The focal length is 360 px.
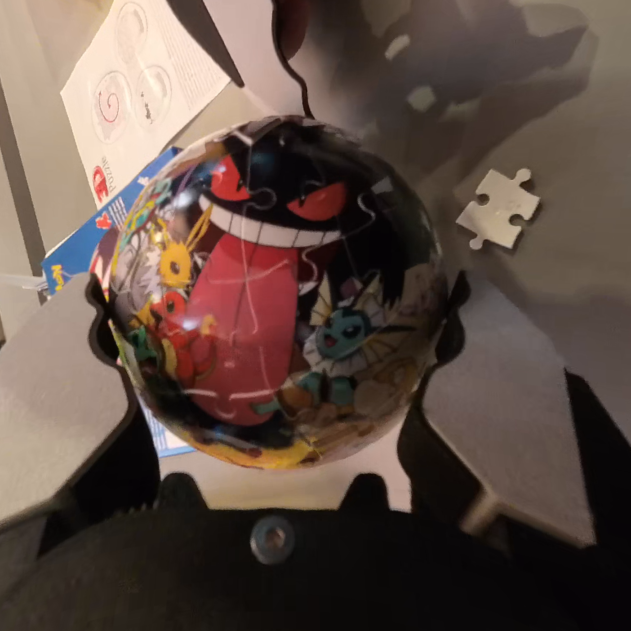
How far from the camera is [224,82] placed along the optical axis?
24.4 cm

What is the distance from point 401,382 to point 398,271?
1.27 inches

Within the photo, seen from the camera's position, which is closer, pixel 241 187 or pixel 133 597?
pixel 133 597

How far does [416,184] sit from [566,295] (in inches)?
3.41

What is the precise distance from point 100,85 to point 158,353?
0.35m

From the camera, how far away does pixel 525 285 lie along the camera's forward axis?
18.2cm

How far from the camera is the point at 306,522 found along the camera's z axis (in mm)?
53

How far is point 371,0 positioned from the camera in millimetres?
191

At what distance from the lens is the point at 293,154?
3.66 inches

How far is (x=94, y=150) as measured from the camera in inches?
12.87

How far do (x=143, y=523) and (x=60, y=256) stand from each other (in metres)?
0.32

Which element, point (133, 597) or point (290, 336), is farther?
point (290, 336)

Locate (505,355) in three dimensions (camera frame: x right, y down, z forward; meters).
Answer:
(0.043, 0.009, 0.090)

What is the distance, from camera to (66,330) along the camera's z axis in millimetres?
85

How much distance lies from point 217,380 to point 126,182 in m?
0.30

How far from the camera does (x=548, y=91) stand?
165 mm

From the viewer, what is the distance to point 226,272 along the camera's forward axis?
86 mm

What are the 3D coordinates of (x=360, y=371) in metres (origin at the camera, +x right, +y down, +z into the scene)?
(0.011, 0.014, 0.097)

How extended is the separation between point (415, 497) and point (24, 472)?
0.663ft

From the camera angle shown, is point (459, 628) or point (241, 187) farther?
point (241, 187)

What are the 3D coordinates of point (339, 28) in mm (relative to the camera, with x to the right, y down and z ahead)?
(14, -167, 201)
